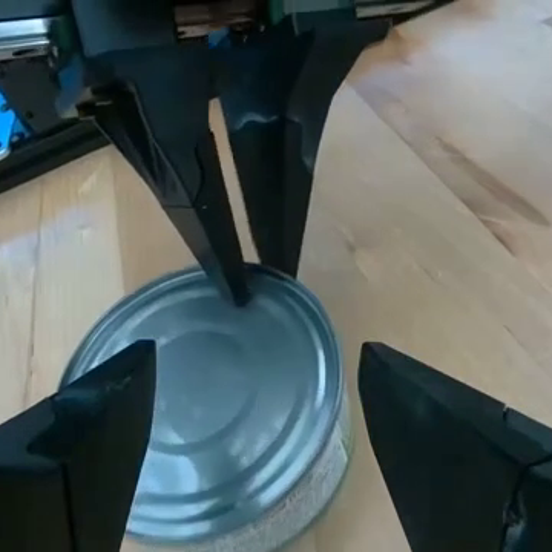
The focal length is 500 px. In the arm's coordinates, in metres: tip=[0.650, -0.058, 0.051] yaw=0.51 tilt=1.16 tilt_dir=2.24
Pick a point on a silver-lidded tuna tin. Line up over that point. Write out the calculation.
Silver-lidded tuna tin: at (250, 434)
Where the gripper would land: (294, 435)
Gap right in the image ≈ -0.012 m
Gap up in the image ≈ 0.002 m
Image right, in the arm's axes = (cos(yaw), sin(yaw)) = (cos(0.51), sin(0.51)) = (0.873, 0.488)
Image up, in the arm's axes = (-sin(yaw), cos(yaw)) = (-0.488, 0.873)
Move = gap right × image right + gap up × image up = -0.012 × (0.873, 0.488) + 0.002 × (-0.488, 0.873) = (-0.011, -0.004) m
Goal = tip + move = (0.650, -0.058) + (-0.011, -0.004) = (0.639, -0.062) m
Distance to move = √((-0.011)² + (-0.004)²) = 0.012 m
Lined up to begin with (within 0.02 m)? 0.012 < 0.02, so yes
